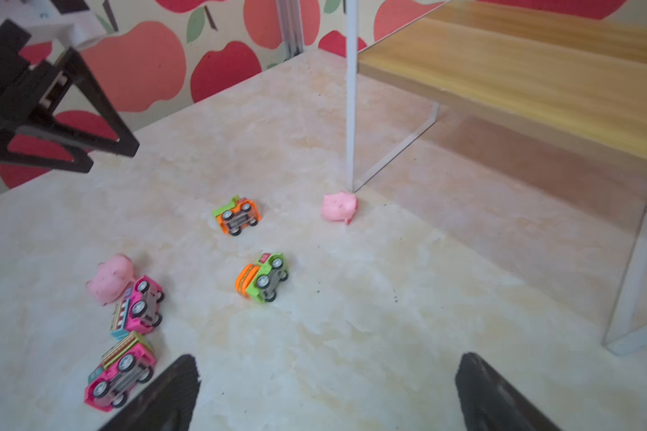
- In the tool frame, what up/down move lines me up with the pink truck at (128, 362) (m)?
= 0.127 down
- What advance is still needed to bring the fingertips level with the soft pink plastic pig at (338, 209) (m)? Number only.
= 0.233
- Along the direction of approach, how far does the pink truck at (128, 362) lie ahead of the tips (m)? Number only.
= 0.096
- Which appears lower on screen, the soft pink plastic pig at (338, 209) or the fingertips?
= the fingertips
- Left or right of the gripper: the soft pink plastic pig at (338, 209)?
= right
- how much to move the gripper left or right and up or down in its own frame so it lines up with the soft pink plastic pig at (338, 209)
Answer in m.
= 0.018 to the right and 0.066 down
